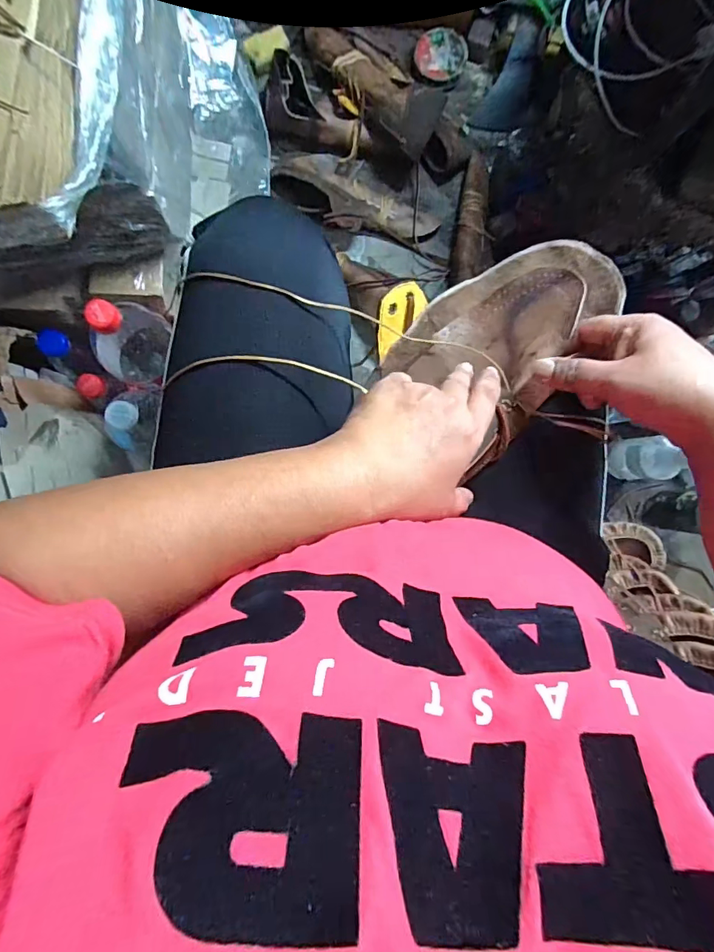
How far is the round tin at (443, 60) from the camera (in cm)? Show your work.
Edges: (440, 27), (440, 86)
Real size ≈ 10.0 cm
Size in the image = 86 − 27 = 59 px
Focal length ≈ 460 px
Depth = focal length × real size ÷ size in the image = 460 × 10.0 ÷ 59 = 78.0 cm
